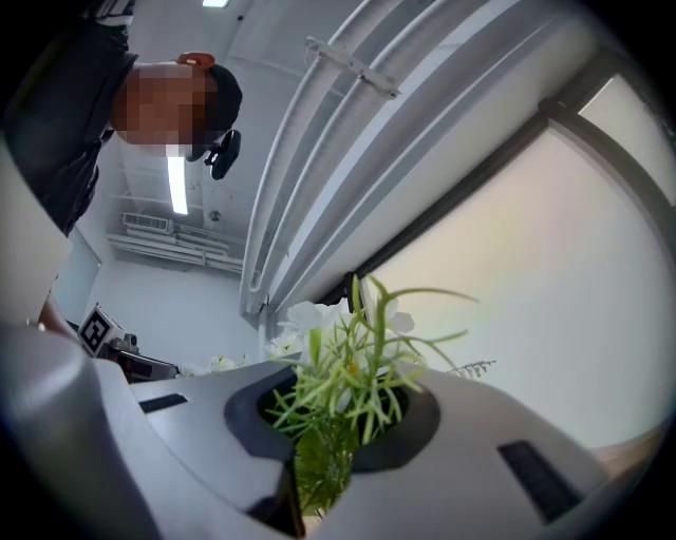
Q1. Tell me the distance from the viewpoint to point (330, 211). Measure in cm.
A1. Approximately 101.3 cm.

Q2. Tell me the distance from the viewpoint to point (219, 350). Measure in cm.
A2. Approximately 168.9 cm.

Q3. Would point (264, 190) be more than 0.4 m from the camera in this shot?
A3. Yes.

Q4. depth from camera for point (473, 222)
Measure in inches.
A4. Approximately 23.1 in.

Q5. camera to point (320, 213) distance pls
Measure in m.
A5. Approximately 1.020 m.

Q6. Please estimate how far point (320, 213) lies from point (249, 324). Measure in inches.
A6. Approximately 78.0 in.

